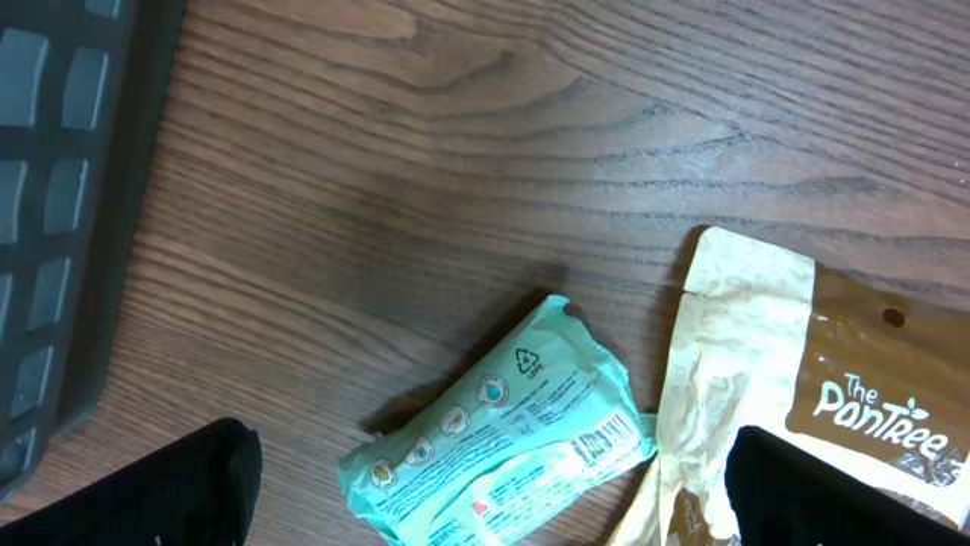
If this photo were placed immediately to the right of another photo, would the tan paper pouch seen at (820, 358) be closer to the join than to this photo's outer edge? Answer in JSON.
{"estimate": "no"}

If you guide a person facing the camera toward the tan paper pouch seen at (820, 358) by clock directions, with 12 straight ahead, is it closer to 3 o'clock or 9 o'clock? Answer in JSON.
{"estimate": "9 o'clock"}

